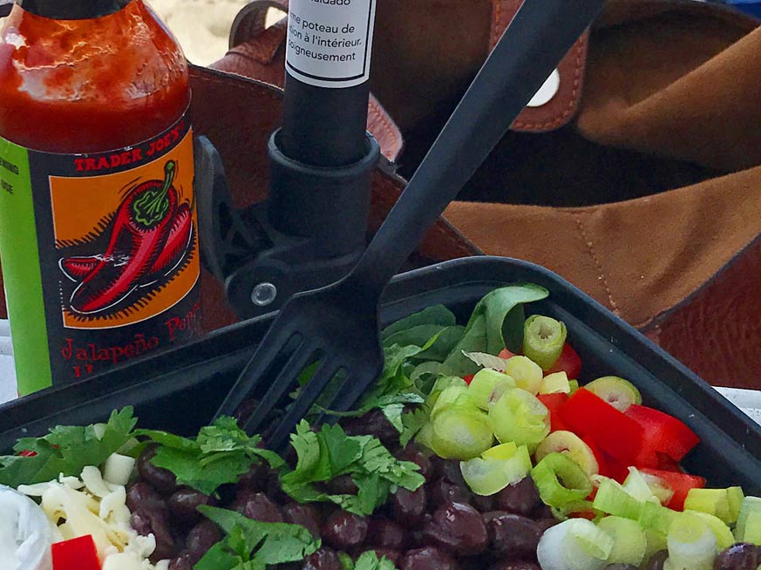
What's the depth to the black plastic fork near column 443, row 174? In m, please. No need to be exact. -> 0.39 metres.
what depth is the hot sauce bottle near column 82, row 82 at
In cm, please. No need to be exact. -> Its depth is about 39 centimetres.
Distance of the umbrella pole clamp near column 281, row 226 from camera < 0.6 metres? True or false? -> true
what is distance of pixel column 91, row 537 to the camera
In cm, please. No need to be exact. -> Its depth is about 36 centimetres.
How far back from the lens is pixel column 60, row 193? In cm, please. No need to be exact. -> 39 centimetres, roughly.
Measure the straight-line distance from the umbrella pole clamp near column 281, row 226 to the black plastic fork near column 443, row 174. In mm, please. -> Just about 46 millimetres.
